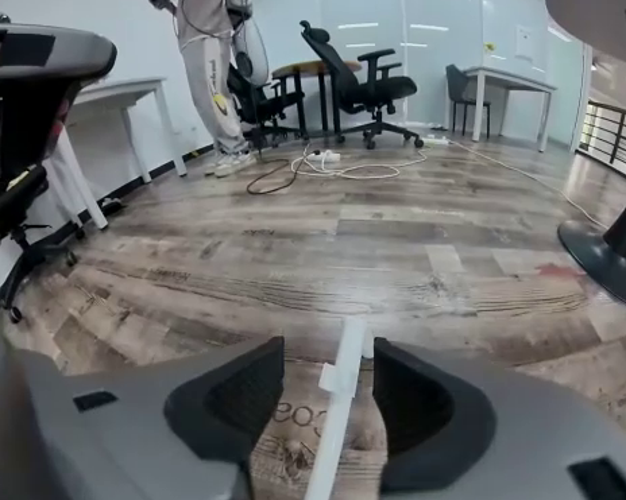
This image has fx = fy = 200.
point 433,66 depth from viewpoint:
175.9 centimetres
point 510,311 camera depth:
26.3 centimetres
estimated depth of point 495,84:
141.5 centimetres
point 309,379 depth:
26.2 centimetres
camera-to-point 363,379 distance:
25.2 centimetres
